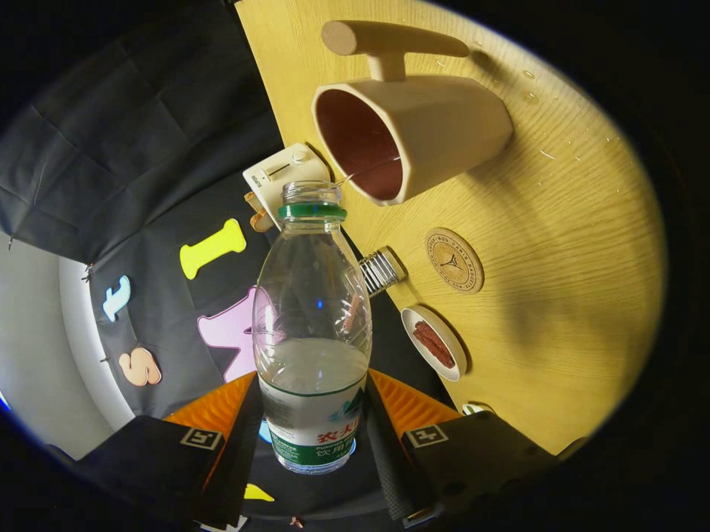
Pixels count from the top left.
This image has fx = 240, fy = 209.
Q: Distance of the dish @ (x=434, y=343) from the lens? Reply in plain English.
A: The range from the camera to the dish @ (x=434, y=343) is 39.3 cm.
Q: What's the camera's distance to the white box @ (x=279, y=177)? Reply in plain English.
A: The distance from the camera to the white box @ (x=279, y=177) is 42.6 cm.
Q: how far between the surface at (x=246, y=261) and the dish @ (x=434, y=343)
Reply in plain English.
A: Between the surface at (x=246, y=261) and the dish @ (x=434, y=343), the distance is 62.8 cm.
